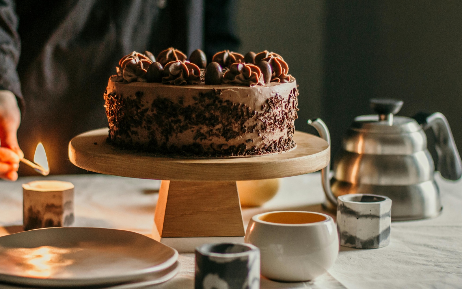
Does the white ceramic bowl stretch wider than 42mm? (Y/N)
Answer: Y.
will need to grip the small marble cup located at column 364, row 220, how wide is it
No need to be exact.
Answer: 73mm.
Which object lies further away from the lens, the small marble cup located at column 364, row 220 or the white ceramic bowl?
Answer: The small marble cup.
Which one's nearer, the kettle lid or the cake stand round platter?
Answer: The cake stand round platter.
